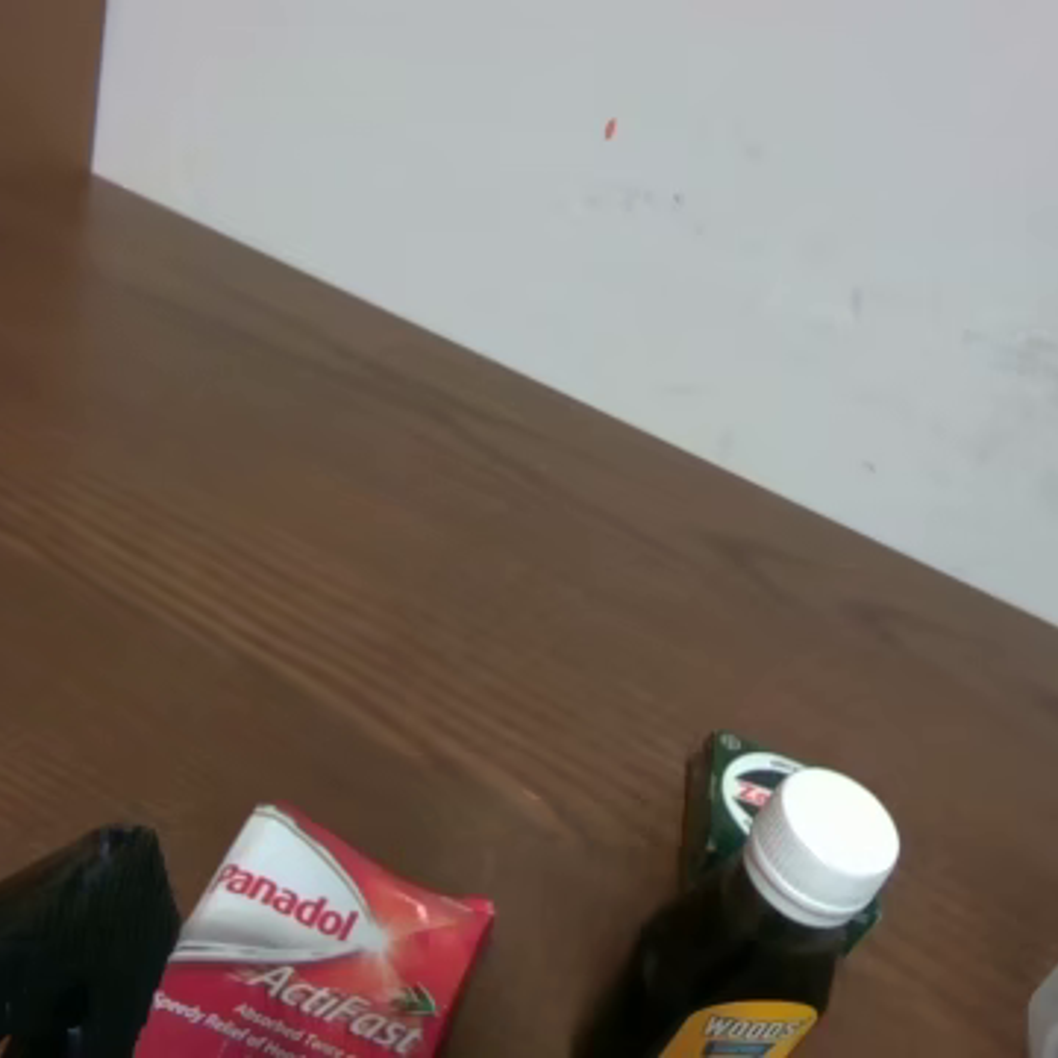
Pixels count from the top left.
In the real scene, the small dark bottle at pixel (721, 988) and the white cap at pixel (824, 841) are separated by 1.8in, point to point.
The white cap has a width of 1.1in.
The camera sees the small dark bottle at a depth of 8.5in.
